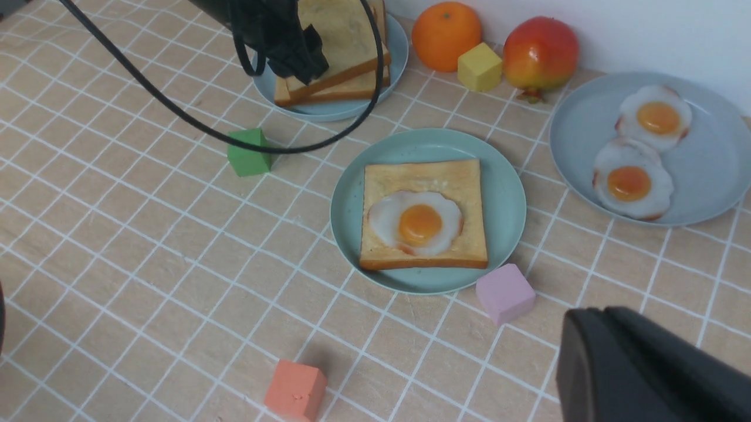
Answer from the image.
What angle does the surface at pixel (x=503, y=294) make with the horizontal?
2°

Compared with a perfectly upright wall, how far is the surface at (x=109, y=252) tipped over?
90°

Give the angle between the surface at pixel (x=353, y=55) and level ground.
1°

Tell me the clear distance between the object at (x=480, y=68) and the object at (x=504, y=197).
2.7 inches

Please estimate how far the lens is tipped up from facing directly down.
33°

